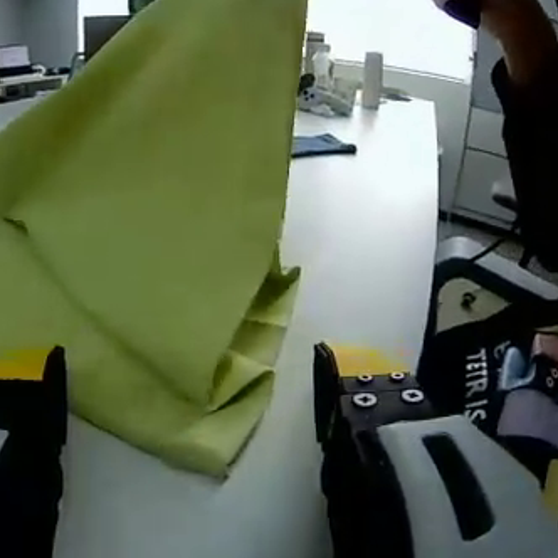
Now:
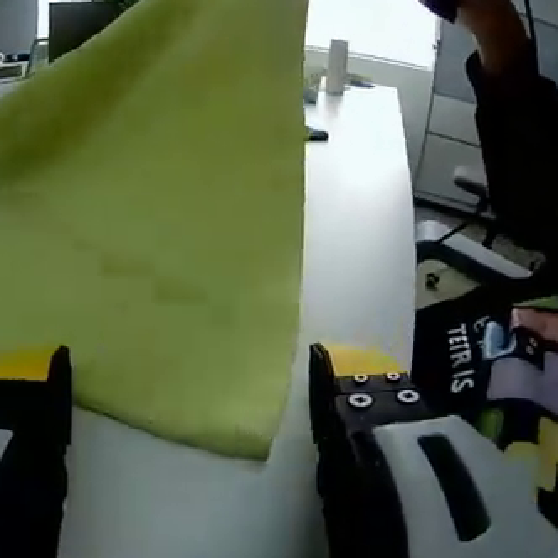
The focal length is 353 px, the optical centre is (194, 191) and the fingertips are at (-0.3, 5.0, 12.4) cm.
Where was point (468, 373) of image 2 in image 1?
[481, 404]
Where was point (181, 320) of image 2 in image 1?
[170, 330]
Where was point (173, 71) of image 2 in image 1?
[176, 82]
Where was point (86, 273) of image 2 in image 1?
[86, 277]
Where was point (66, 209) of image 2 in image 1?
[72, 217]
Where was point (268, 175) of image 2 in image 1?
[254, 186]
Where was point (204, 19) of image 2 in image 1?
[199, 30]
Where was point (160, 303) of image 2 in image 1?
[151, 312]
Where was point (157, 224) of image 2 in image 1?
[155, 234]
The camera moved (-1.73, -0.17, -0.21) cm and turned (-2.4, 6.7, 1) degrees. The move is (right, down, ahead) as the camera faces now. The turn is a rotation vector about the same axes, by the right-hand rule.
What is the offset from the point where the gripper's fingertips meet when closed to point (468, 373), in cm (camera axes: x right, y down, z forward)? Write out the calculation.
Match in image 1: (481, 404)
Lens distortion: too large to triangulate
Estimated depth ≈ 13.5 cm
Right of the camera ≈ 15.6 cm
Down from the camera ≈ 10.5 cm
From the fingertips = (right, down, depth) − fingertips = (15.6, 10.5, 13.5) − (-0.3, 5.0, 12.4) = (15.9, 5.5, 1.1) cm
Between the fingers? no
